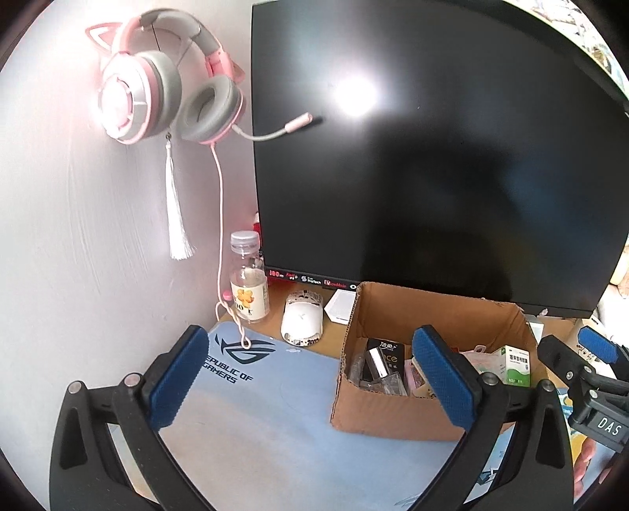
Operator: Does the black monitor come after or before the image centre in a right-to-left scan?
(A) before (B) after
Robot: A
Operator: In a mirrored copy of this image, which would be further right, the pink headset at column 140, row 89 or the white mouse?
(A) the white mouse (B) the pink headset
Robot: B
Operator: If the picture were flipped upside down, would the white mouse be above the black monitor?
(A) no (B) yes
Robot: B
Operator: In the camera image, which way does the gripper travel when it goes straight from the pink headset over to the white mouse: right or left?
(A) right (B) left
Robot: A
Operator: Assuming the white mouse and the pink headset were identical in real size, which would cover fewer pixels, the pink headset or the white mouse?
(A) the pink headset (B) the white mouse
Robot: B
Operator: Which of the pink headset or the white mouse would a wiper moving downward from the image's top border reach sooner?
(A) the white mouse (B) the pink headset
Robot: B
